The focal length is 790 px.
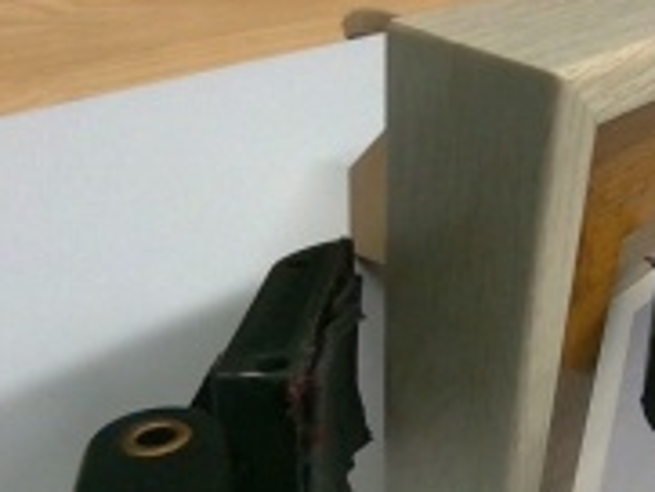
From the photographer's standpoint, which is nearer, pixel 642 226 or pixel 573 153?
pixel 573 153

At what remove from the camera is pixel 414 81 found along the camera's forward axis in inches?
3.38

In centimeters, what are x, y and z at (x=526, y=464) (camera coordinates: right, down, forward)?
(2.3, 2.5, 8.8)

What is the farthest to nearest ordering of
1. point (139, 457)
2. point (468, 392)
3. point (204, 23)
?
point (204, 23) → point (468, 392) → point (139, 457)

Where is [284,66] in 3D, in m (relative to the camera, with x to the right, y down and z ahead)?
(-0.018, -0.081, 0.365)

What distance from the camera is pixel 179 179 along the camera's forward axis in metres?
0.305

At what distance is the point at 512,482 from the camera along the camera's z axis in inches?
3.48

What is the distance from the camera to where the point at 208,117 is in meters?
0.331

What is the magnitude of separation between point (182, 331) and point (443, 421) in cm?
17.7

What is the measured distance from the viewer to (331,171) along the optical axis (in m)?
0.328

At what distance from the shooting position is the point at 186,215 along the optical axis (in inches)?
11.57

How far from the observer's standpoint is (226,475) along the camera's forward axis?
66 millimetres

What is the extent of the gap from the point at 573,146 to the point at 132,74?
1.047ft

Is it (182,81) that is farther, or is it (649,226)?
(182,81)

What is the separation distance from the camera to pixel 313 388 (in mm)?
77

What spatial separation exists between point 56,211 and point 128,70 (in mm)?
107

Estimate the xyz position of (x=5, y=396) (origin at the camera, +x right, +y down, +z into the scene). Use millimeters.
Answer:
(-90, 43, 235)

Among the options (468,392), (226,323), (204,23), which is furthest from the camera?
(204,23)

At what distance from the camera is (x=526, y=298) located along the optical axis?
79 millimetres

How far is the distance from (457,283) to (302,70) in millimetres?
293

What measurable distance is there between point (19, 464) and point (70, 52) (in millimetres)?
205

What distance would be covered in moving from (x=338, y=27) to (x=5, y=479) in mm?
293

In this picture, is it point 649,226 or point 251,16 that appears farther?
point 251,16
